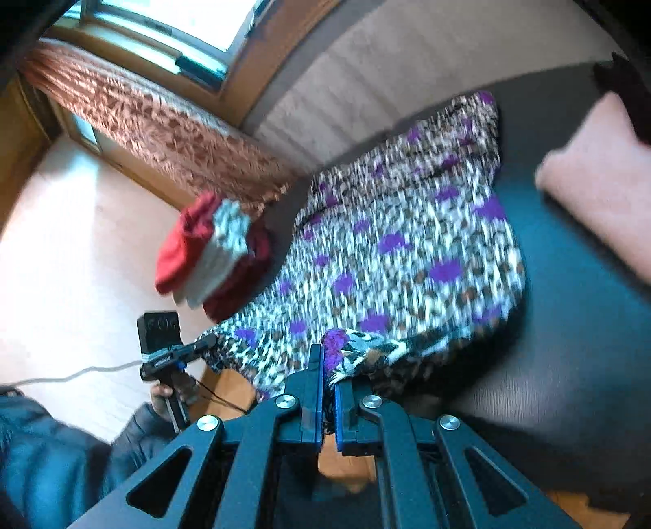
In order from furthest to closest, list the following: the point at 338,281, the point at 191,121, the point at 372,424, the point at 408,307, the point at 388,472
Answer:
1. the point at 191,121
2. the point at 338,281
3. the point at 408,307
4. the point at 372,424
5. the point at 388,472

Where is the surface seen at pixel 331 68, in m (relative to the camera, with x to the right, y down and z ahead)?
(0.019, -0.524, 0.464)

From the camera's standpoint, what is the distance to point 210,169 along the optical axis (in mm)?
812

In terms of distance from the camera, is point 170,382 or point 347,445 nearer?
point 347,445

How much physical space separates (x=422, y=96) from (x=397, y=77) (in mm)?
74

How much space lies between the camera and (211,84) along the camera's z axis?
22.10 inches

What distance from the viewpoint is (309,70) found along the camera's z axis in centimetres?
48.2

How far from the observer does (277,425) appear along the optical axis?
0.229ft

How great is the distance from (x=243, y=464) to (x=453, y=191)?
291 millimetres

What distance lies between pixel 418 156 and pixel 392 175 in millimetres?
50

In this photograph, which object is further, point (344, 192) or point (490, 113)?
point (344, 192)

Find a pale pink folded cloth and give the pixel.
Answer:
(602, 195)

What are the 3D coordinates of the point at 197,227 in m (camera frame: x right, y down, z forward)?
(-0.292, -0.119, 0.522)

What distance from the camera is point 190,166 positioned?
2.599 ft

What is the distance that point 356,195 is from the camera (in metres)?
0.400

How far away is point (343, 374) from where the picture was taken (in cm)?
9.6

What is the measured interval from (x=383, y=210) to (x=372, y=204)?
0.116 feet

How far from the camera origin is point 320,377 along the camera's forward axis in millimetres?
98
